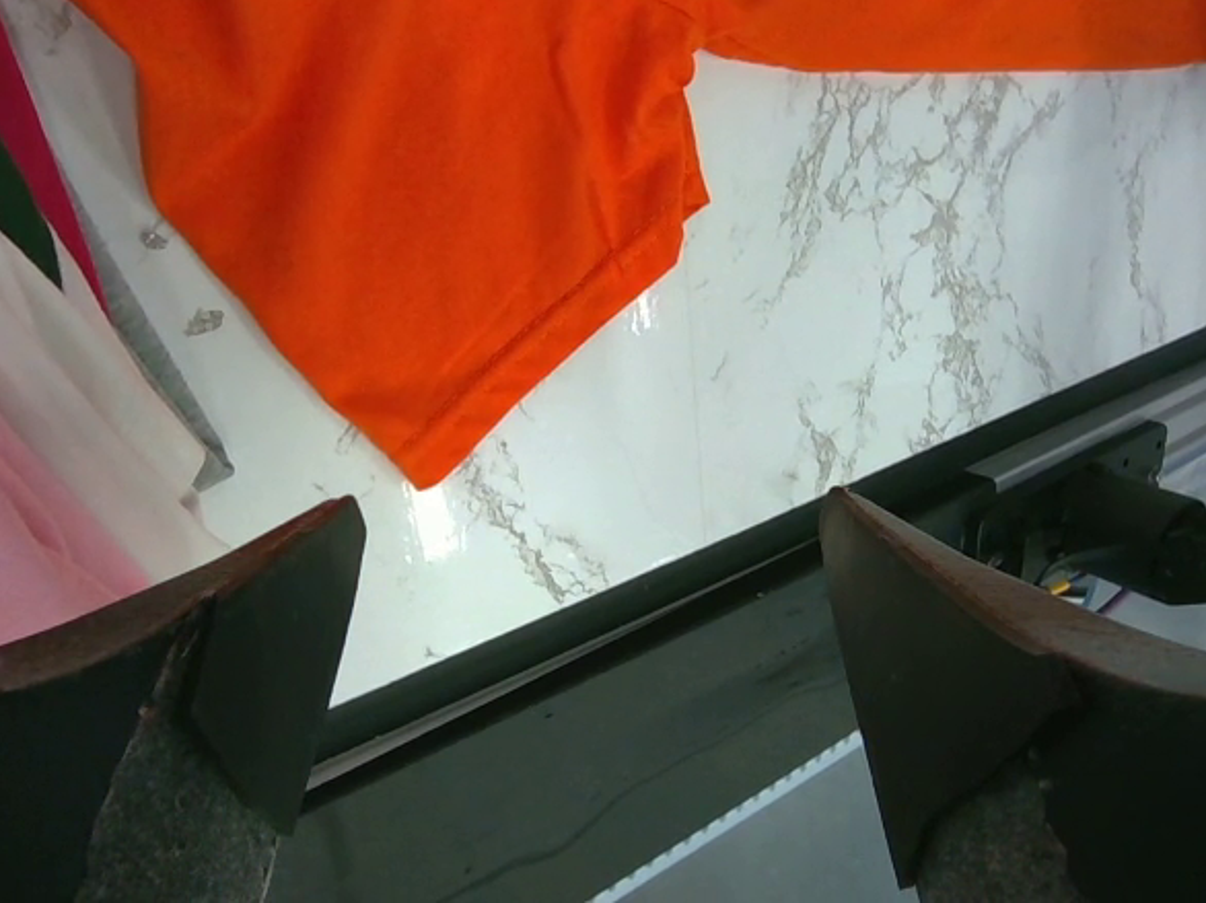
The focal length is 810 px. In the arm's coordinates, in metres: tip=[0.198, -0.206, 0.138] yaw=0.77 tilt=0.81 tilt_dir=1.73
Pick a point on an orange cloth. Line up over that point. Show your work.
Orange cloth: at (416, 136)
Spot straight below the gripper: (385, 389)
Error right in the picture: about 0.014 m
Error up in the picture: about 0.076 m
Picture right, in the arm's axes = (cos(yaw), sin(yaw)) = (cos(0.77), sin(0.77)) = (0.718, 0.696)
Picture up, in the arm's axes = (-sin(yaw), cos(yaw)) = (-0.696, 0.718)
Move = error right * picture right + error up * picture up = 0.014 * (0.718, 0.696) + 0.076 * (-0.696, 0.718) = (-0.043, 0.064) m
New position = tip + move = (0.198, -0.206) + (-0.043, 0.064) = (0.155, -0.142) m
Length of the move = sqrt((-0.043)^2 + 0.064^2) = 0.077 m
Lined up before moving (within 0.02 m)? 0.077 >= 0.02, so no
